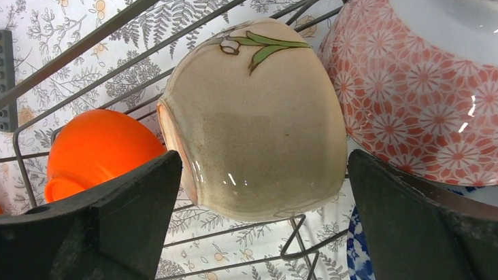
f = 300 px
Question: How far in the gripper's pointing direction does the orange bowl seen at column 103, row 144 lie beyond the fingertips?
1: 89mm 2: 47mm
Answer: 2

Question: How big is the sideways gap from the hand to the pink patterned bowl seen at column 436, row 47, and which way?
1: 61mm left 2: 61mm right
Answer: 2

